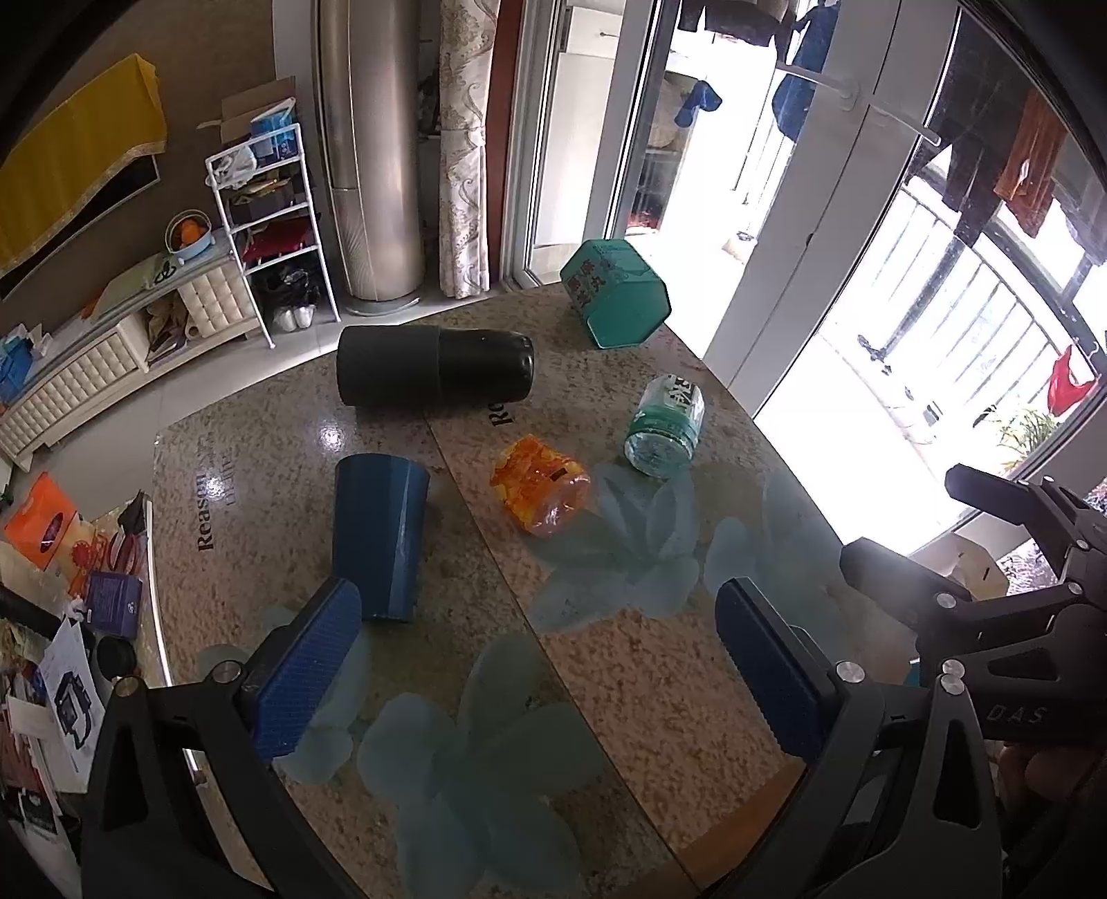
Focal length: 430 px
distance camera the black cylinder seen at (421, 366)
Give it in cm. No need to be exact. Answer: 35 centimetres
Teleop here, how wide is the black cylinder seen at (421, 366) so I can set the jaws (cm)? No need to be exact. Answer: 7 centimetres
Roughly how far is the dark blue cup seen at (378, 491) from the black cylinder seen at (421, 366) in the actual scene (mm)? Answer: 124 millimetres
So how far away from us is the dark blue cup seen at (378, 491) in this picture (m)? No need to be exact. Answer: 0.28 metres
